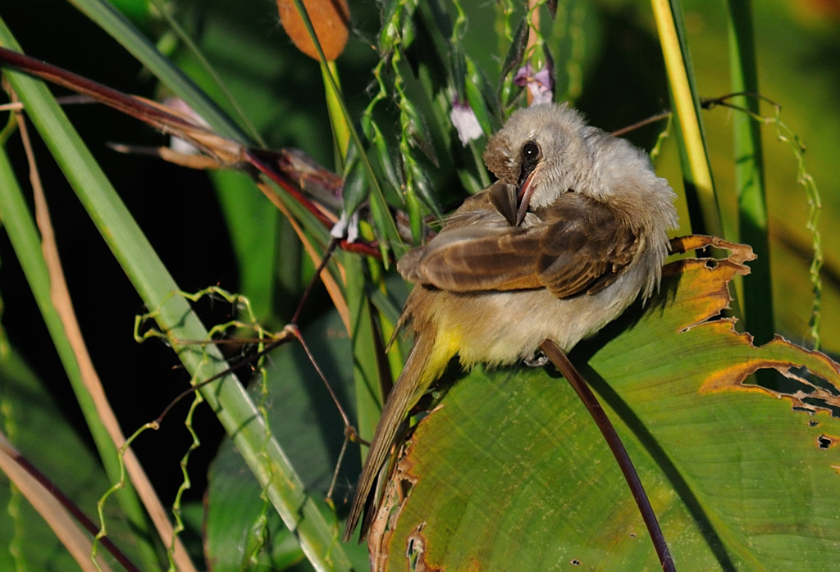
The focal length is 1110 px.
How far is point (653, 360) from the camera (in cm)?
34.7
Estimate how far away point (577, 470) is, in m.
0.335
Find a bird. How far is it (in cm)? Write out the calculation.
Position in the image: (527, 261)
Edge pixels: (343, 536), (628, 143)
Apparent size = √((628 − 343)² + (536 − 143)²) = 485 px
Real size ≈ 16.0 cm
Distance = focal length × real size / apparent size = 1110 × 16.0 / 485 = 36.6 cm
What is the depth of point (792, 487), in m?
0.321
